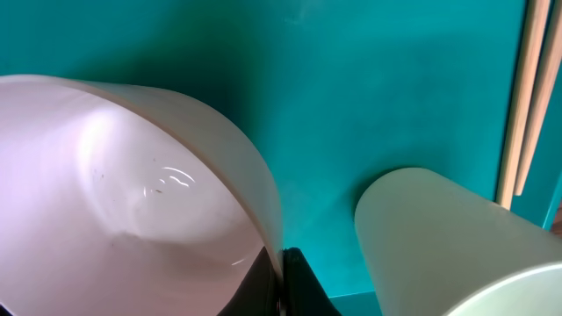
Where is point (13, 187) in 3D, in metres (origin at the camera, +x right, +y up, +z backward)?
(-0.102, -0.011, -0.107)

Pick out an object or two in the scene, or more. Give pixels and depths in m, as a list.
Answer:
- bowl [132,193]: 0.135 m

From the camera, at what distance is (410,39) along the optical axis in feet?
0.428

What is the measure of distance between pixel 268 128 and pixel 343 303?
0.441 ft

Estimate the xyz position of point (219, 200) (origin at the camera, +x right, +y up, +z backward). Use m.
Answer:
(-0.030, -0.020, -0.139)

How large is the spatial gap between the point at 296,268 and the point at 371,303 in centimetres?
14.9

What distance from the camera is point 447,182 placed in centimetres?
13.6

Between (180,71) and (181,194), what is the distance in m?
0.058

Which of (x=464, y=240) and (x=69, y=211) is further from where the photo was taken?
(x=69, y=211)

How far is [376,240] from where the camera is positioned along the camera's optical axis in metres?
0.127

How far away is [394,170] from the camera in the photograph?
15.8cm

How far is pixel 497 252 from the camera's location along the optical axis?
84 millimetres

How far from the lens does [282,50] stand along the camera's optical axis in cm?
12.8

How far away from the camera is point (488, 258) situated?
0.083 meters

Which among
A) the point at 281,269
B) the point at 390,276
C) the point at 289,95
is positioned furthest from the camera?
the point at 289,95

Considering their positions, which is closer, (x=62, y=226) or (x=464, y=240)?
(x=464, y=240)

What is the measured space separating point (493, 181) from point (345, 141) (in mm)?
97

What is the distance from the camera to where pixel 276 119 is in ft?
0.461
